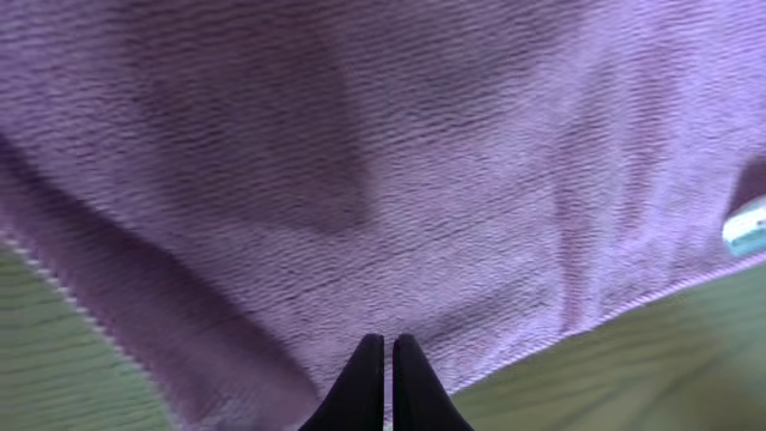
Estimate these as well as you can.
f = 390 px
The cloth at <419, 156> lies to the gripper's right.
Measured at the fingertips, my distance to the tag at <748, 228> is 18.2 cm.
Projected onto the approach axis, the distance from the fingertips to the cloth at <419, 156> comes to 4.5 cm.
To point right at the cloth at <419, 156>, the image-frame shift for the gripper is up.
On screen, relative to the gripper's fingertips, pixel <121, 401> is lower.
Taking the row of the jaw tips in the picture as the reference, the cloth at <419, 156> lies above it.
